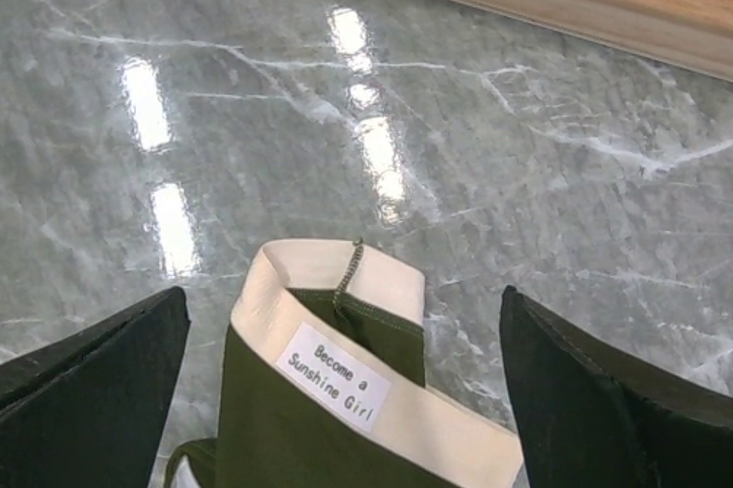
Input: Is the printed label on the gripper's right or left side?
Output: Left
Input: How far forward must the end effector still travel before its fingertips draw level with the printed label? A rough figure will do.
Output: 6 centimetres
